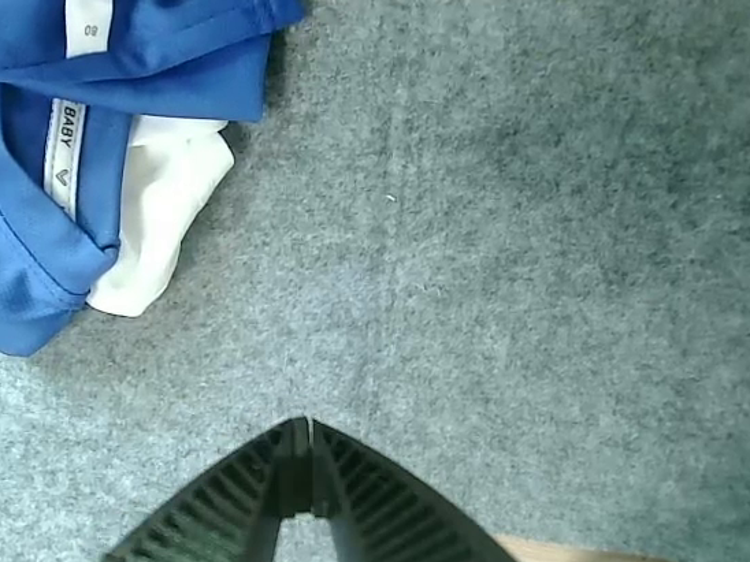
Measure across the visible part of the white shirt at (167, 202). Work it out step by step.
Actual span: about 7.6 cm
Edge pixels: (136, 317), (190, 120)
Span in the image = sqrt((190 - 136)^2 + (317 - 120)^2) = 204 px
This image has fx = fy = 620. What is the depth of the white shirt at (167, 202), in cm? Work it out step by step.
Distance from the camera = focal length * actual span / span in the image = 620 * 7.6 / 204 = 23.1 cm
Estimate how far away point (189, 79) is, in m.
0.208
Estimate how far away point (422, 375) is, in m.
0.242
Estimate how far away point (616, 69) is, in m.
0.211
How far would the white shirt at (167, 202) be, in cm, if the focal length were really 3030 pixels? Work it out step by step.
Distance from the camera = focal length * actual span / span in the image = 3030 * 7.6 / 204 = 112.9 cm
